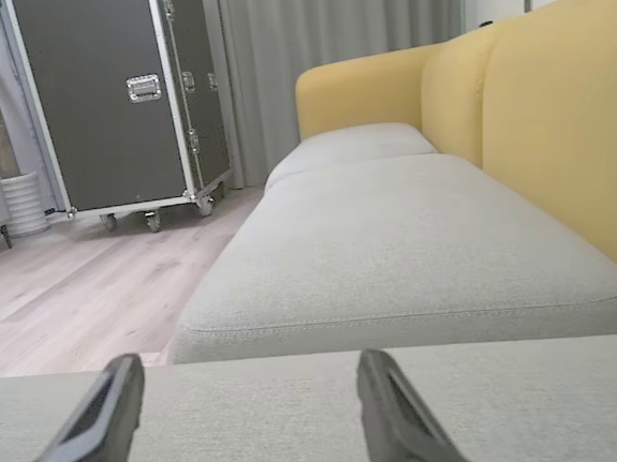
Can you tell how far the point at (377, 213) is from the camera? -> 34.8in
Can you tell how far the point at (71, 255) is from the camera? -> 98.5in
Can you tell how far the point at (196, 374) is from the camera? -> 16.7in
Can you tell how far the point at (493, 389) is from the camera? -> 13.9in
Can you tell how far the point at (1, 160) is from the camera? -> 122.3in
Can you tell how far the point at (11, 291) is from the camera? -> 80.6in
